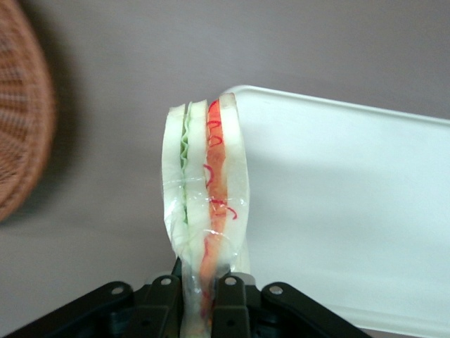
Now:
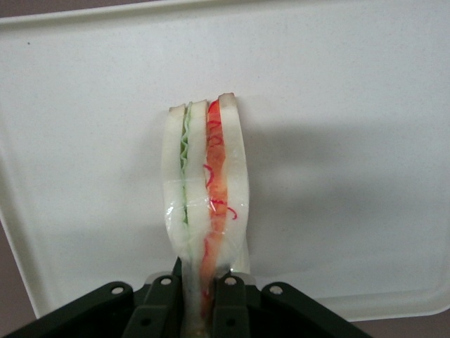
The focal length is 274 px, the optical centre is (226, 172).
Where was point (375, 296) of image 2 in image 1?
[421, 321]
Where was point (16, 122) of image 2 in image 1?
hidden
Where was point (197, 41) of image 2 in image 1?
[369, 129]
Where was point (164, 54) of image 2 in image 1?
[347, 131]
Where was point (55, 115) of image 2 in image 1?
[261, 147]
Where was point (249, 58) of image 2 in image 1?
[396, 148]
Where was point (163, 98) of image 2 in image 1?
[335, 156]
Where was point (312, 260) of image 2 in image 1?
[387, 284]
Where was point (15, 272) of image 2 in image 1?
hidden
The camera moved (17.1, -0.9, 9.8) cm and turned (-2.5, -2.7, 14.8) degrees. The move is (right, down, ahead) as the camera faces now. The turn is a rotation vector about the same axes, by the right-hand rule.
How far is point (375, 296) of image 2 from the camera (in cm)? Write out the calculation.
Same point in image 1: (421, 321)
Lens distortion: small
Corrected for the turn = (421, 321) rotated by (2.5, 2.7, -14.8) degrees = (468, 254)
Disparity in x = 468 - 375 = 93 px
Pixels from centre = 468 - 226 = 242 px
Depth = (focal length * move right - pixels from centre * move ahead) / disparity = (274 * 17.1 - 242 * 9.8) / 93 = (4685.4 - 2371.6) / 93 = 2313.8 / 93 = 24.9 cm
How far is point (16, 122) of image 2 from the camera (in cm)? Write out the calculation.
Same point in image 1: hidden, so can't triangulate
Estimated depth ~ 20.4 cm
